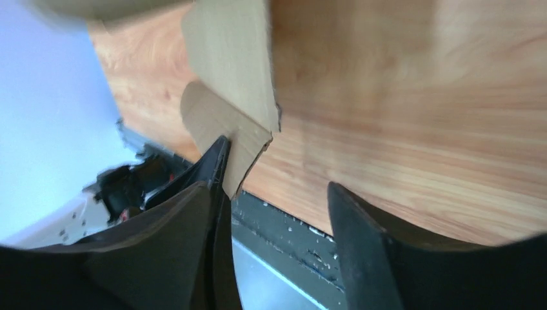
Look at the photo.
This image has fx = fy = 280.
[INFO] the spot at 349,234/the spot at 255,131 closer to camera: the spot at 349,234
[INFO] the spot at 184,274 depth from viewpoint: 10.0cm
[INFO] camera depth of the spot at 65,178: 70.8cm
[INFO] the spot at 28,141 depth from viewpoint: 64.0cm
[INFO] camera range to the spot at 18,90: 60.5cm
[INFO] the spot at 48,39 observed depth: 61.6cm
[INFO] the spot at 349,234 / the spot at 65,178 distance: 82.5cm
